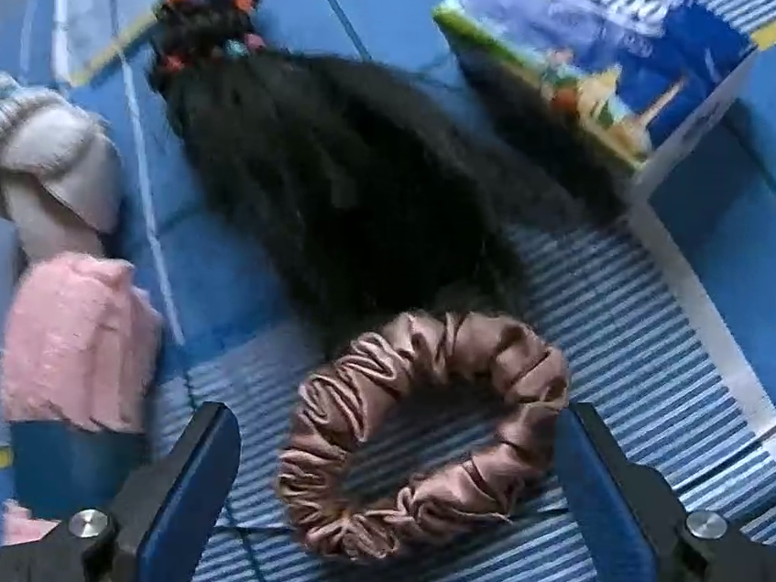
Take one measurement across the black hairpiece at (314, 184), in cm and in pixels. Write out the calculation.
Real size ≈ 5.4 cm
Opposite edges: (266, 251), (396, 71)
Size in pixels = √((396 - 266)² + (251 - 71)²) = 222 px
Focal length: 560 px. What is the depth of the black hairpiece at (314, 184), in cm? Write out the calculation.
Depth = focal length × real size / size in pixels = 560 × 5.4 / 222 = 13.6 cm
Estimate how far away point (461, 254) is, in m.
0.136
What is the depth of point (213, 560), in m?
0.143
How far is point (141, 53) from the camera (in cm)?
21.9
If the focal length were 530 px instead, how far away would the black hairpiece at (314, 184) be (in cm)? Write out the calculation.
Depth = focal length × real size / size in pixels = 530 × 5.4 / 222 = 12.9 cm
